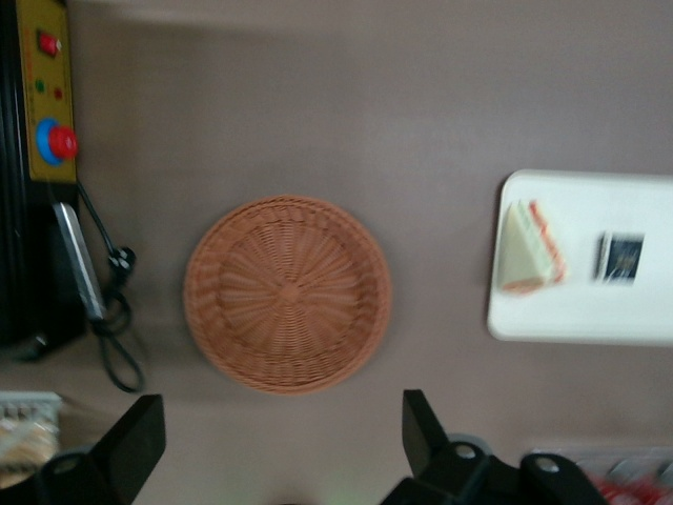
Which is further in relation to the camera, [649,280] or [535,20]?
[649,280]

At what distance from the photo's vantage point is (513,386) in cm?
69.0

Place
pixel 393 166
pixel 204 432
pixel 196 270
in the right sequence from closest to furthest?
pixel 196 270 → pixel 393 166 → pixel 204 432

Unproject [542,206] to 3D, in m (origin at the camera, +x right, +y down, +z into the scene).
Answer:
(0.322, -0.081, 0.646)

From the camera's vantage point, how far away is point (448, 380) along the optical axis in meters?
0.682

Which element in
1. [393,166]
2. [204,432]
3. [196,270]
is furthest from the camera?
[204,432]

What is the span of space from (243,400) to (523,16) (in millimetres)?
737

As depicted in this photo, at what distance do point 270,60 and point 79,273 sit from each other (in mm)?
393

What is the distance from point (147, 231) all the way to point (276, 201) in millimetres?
214

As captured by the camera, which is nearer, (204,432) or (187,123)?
(187,123)

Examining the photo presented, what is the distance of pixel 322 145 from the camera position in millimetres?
614

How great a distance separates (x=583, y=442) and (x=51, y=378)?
0.901 m

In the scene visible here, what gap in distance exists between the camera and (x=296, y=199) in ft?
1.857

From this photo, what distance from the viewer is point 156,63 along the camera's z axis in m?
0.585

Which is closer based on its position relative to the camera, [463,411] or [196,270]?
[196,270]

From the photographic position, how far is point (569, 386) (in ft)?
2.283

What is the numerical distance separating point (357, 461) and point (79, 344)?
492 mm

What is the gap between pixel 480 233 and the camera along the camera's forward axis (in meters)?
0.649

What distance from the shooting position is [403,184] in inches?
24.79

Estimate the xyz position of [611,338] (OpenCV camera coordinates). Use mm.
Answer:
(460, 136, 685)

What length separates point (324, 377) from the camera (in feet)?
2.023

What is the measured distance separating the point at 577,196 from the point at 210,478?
2.495ft

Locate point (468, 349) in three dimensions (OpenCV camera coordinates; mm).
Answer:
(214, 153, 676)
